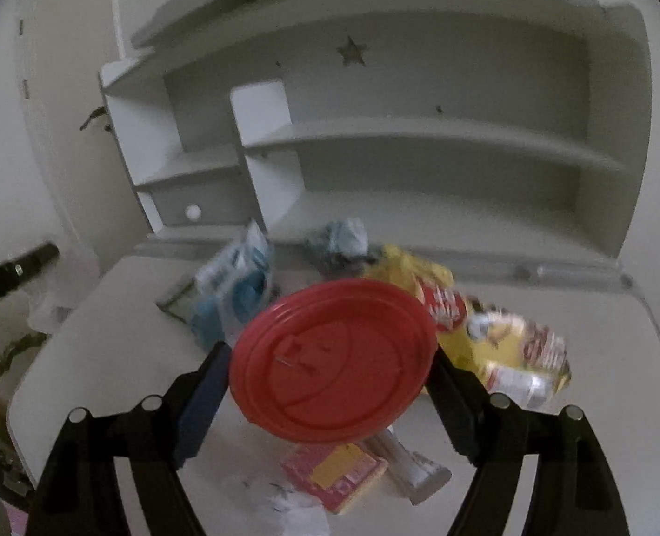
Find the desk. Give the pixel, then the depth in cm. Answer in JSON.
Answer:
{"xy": [92, 340], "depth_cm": 29.6}

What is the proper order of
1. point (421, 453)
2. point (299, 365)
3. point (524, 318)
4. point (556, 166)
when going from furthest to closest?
point (556, 166)
point (524, 318)
point (421, 453)
point (299, 365)

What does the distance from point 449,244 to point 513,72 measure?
0.281 meters

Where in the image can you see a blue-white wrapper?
(232,284)

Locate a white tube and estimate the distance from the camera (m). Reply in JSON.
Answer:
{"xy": [418, 472], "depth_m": 0.149}

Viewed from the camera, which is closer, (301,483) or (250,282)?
(301,483)

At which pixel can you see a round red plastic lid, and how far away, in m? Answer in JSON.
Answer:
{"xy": [339, 340], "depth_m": 0.115}

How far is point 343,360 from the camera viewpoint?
10.8 cm

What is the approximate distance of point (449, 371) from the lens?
8.7 centimetres

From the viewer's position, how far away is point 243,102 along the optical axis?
316mm

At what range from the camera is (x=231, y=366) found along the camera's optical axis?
0.103 m

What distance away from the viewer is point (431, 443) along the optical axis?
0.164 metres

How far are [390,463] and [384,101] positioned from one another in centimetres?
43.5

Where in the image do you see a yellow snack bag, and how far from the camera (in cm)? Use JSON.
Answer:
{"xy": [511, 340], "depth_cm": 15.0}

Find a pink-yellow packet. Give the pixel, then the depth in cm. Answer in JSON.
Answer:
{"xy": [334, 474], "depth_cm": 14.4}

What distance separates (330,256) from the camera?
302 mm

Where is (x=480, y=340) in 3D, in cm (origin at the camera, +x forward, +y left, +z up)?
(14.9, -8.9, -4.2)

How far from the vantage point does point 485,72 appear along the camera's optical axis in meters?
0.290

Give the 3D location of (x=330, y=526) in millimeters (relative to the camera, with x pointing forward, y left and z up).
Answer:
(128, -2, -165)

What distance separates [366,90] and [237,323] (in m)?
0.363

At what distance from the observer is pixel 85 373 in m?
0.248

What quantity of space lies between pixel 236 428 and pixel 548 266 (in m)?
0.369

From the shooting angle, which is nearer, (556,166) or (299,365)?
(299,365)
